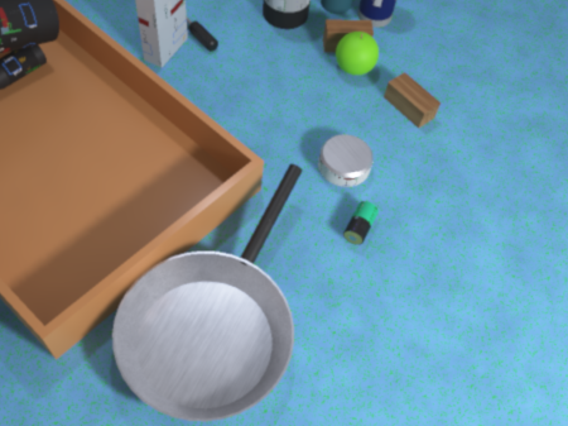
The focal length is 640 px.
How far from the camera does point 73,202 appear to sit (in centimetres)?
97.3

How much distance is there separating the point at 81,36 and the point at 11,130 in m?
0.212

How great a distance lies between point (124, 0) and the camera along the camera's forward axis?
1.226 metres

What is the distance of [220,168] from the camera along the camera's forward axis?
1030mm

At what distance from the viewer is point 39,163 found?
1007 mm

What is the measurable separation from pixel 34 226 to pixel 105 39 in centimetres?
33.8

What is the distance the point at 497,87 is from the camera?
1179 millimetres

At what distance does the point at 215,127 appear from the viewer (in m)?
0.983

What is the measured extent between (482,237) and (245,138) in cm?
41.2

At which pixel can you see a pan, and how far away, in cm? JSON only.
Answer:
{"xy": [207, 329], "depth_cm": 87.9}

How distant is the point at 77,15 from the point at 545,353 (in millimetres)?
912

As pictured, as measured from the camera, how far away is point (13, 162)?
1.004 m

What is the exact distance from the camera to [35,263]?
912mm

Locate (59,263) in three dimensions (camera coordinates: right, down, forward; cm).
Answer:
(-32.7, 7.4, 91.6)

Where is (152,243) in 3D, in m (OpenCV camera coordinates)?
(-0.180, 0.041, 0.865)

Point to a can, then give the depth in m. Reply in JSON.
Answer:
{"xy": [345, 161], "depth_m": 1.018}
